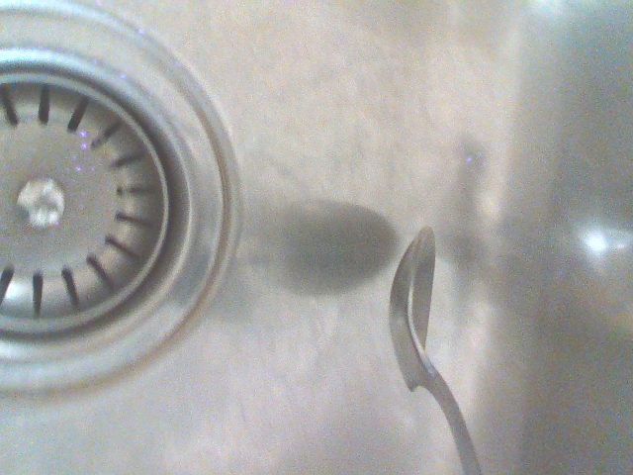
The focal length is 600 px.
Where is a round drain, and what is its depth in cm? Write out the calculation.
Pixel: (89, 212)
Opposite edges: (118, 22), (118, 370)
Apparent size = 370 - 22 = 348 px
True size ≈ 11.2 cm
Distance from the camera = focal length × true size / apparent size = 600 × 11.2 / 348 = 19.3 cm
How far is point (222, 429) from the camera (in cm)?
21.2
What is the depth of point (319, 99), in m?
0.212
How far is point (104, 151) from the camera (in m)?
0.207
